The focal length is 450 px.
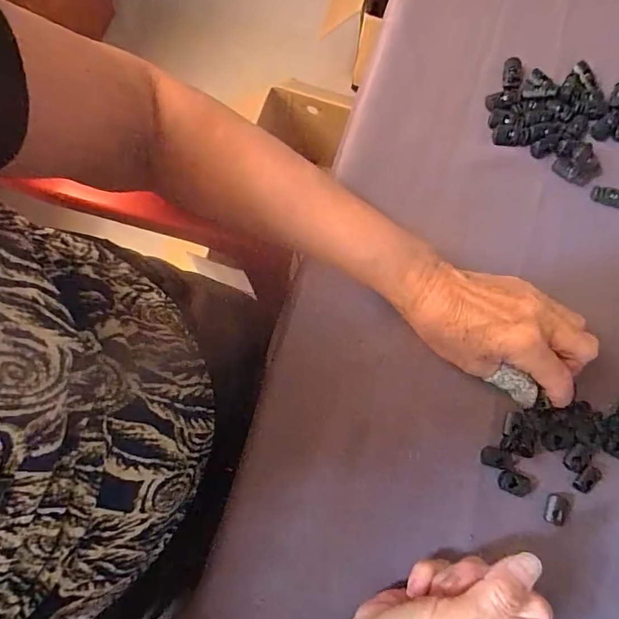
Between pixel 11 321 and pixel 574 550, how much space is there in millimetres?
386

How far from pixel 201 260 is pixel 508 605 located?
492mm

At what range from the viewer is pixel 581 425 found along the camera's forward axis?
318mm

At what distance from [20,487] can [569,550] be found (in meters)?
0.356

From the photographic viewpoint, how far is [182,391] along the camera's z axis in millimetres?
350

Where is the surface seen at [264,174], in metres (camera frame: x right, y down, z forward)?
(-0.028, -0.087, 0.302)

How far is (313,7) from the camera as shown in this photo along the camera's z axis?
112.8 centimetres

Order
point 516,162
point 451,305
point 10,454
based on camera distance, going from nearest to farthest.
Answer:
1. point 10,454
2. point 451,305
3. point 516,162

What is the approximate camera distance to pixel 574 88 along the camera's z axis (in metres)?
0.389

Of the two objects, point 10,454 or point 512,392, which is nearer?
point 10,454

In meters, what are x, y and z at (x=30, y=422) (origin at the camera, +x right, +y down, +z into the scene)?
(-0.138, 0.057, 0.230)

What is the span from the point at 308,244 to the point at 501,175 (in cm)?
18.4

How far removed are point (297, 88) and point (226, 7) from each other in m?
0.554

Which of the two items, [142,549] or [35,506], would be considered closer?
[35,506]

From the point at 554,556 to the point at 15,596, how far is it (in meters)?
0.346

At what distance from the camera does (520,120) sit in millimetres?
381

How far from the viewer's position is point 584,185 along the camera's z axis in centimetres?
37.4

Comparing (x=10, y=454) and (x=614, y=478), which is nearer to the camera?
(x=10, y=454)

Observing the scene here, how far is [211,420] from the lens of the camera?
374 millimetres

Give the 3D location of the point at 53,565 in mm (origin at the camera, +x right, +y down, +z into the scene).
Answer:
(-147, 148, 260)

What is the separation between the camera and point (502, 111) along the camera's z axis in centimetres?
38.6

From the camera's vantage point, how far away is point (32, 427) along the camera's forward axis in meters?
0.231

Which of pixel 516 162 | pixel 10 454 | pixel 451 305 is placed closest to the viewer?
pixel 10 454
